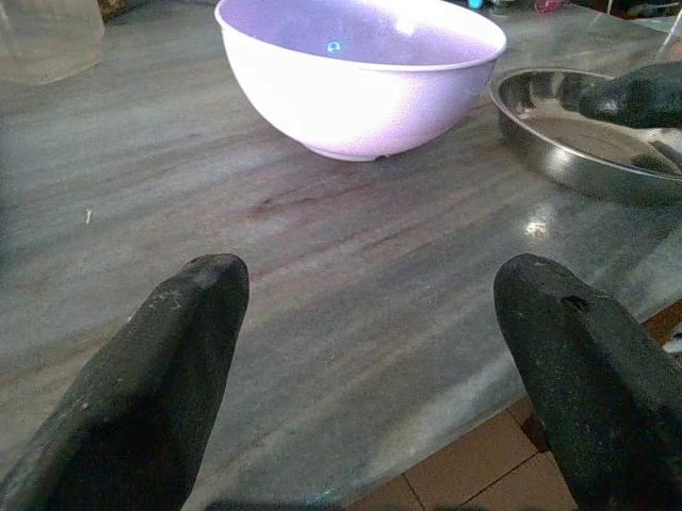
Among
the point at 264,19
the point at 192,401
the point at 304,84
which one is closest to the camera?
the point at 192,401

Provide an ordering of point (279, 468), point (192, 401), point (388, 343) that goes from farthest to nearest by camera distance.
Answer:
point (388, 343)
point (279, 468)
point (192, 401)

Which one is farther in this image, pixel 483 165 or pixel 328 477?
pixel 483 165

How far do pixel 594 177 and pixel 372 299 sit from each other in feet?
0.449

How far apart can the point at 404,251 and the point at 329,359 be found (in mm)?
62

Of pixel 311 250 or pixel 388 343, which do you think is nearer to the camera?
pixel 388 343

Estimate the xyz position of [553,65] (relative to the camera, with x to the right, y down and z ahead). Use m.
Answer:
(0.187, -0.169, 0.382)

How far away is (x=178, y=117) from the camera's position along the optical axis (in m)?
0.249

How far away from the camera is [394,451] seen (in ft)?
0.399

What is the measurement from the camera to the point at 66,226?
6.88 inches

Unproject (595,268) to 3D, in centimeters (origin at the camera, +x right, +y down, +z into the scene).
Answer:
(10.8, 0.6, 18.5)

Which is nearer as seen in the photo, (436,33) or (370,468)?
(370,468)

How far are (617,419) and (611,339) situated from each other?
12 millimetres

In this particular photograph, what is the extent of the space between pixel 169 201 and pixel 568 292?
0.550ft

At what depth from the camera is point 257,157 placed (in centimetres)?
22.4

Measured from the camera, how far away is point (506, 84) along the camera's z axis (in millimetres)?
264

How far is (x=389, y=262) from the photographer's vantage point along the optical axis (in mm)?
176

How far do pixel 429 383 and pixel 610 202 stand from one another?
156 mm

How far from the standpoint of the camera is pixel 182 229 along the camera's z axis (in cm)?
17.9

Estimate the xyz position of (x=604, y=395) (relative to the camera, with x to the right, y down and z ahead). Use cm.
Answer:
(3.9, 2.1, 6.3)

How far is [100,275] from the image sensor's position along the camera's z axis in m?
0.157

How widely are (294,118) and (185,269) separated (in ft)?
0.383

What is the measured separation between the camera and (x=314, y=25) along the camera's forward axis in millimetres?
250
